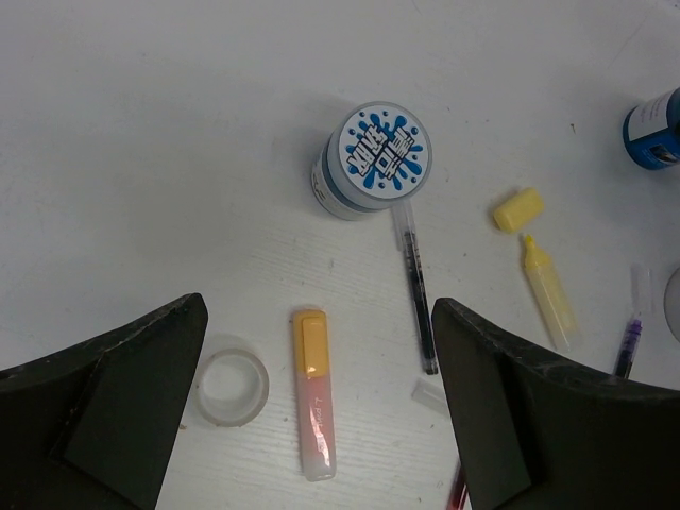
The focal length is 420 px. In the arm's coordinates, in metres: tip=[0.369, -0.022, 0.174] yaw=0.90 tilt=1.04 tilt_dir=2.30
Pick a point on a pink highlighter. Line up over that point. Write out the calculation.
Pink highlighter: at (310, 328)
Where the gripper would land: (265, 309)
Error right in the picture ≈ 0.030 m
Error up in the picture ≈ -0.013 m
Picture right, in the arm's axes = (cos(yaw), sin(yaw)) = (cos(0.90), sin(0.90)) = (0.622, 0.783)
Picture up, in the arm's axes = (-sin(yaw), cos(yaw)) = (-0.783, 0.622)
Move = error right × picture right + error up × picture up = 0.030 × (0.622, 0.783) + (-0.013) × (-0.783, 0.622) = (0.029, 0.015) m
Target = tip + move = (0.369, -0.022) + (0.029, 0.015) = (0.398, -0.007) m
Distance to move = √(0.029² + 0.015²) = 0.033 m
Already lined up (within 0.02 m)? 0.033 ≥ 0.02, so no
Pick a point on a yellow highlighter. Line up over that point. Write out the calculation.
Yellow highlighter: at (544, 281)
Where the gripper would land: (265, 309)
Error right in the picture ≈ 0.228 m
Error up in the picture ≈ 0.025 m
Picture right, in the arm's axes = (cos(yaw), sin(yaw)) = (cos(0.90), sin(0.90)) = (0.622, 0.783)
Picture up, in the arm's axes = (-sin(yaw), cos(yaw)) = (-0.783, 0.622)
Move = error right × picture right + error up × picture up = 0.228 × (0.622, 0.783) + 0.025 × (-0.783, 0.622) = (0.122, 0.194) m
Target = tip + move = (0.369, -0.022) + (0.122, 0.194) = (0.491, 0.172) m
Distance to move = √(0.122² + 0.194²) = 0.229 m
Already lined up (within 0.02 m)? 0.229 ≥ 0.02, so no
